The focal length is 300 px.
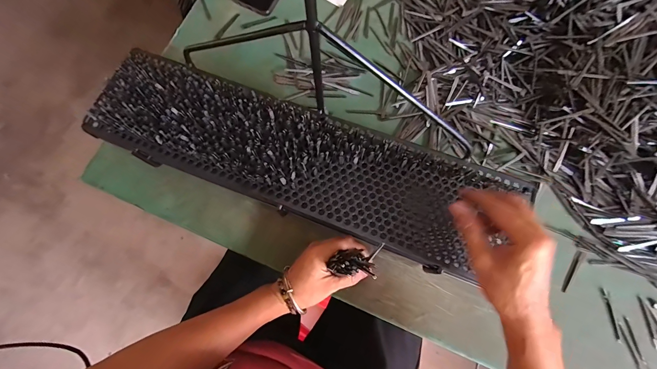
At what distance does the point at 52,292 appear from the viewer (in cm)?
105.9

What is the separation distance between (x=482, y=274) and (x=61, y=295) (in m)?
1.384

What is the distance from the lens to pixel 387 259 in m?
0.424

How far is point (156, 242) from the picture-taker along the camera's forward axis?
1028 millimetres

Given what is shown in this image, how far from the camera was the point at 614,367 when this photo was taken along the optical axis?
391 mm

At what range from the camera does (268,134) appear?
1.268 feet

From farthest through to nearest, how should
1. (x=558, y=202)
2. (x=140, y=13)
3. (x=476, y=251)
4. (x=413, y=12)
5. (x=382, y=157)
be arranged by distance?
(x=140, y=13) → (x=413, y=12) → (x=558, y=202) → (x=382, y=157) → (x=476, y=251)

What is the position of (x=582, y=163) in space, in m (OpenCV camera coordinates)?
(0.383, -0.031, 0.445)

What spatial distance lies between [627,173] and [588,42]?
21.0cm

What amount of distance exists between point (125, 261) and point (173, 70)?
90.0 centimetres

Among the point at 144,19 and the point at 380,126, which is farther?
the point at 144,19

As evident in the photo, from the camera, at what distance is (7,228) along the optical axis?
42.92 inches

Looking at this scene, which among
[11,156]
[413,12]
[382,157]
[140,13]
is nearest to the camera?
[382,157]

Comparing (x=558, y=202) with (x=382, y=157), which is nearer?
(x=382, y=157)

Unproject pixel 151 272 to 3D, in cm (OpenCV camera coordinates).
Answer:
(-62.1, 30.8, 103.8)

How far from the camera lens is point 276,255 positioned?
1.375 feet

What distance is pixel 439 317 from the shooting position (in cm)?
40.0

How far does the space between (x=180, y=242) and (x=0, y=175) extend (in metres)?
0.757

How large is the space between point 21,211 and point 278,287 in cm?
130.9

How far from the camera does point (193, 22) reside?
1.739 feet

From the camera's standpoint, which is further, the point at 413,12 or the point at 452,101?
the point at 413,12

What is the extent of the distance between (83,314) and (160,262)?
33.8cm

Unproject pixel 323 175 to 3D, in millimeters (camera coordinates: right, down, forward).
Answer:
(-7, -12, 390)
